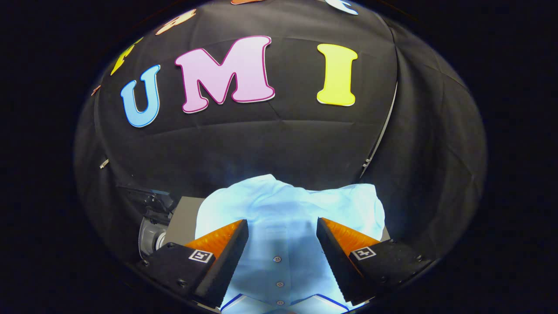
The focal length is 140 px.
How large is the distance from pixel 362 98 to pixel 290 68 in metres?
0.31

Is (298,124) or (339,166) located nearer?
(298,124)

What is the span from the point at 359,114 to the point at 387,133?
0.734 ft

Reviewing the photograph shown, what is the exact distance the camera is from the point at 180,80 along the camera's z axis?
0.33m

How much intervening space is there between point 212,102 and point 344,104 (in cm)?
48.9

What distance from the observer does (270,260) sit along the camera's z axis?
5.28 inches

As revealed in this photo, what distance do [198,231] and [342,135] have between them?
60.8cm

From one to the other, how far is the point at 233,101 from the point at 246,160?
0.942ft

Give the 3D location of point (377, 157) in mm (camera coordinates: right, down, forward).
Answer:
(513, -33, 656)

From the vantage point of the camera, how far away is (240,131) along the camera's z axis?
1.684 feet

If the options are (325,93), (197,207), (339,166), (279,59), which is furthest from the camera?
(339,166)

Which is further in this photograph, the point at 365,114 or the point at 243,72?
the point at 365,114

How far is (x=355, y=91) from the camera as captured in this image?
1.416 feet

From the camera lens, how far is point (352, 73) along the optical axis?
0.38m

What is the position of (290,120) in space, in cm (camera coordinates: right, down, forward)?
(2.8, -18.0, 50.3)

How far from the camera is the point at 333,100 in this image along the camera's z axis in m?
0.46

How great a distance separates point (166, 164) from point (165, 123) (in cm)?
26.1

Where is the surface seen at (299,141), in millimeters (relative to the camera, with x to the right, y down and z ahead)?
(68, -99, 567)

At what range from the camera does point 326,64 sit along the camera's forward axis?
0.36m

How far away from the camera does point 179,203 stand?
8.98 inches

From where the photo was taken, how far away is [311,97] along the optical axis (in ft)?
1.47

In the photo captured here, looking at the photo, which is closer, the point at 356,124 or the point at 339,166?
the point at 356,124

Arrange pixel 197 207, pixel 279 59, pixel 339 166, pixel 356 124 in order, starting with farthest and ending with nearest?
pixel 339 166 → pixel 356 124 → pixel 279 59 → pixel 197 207
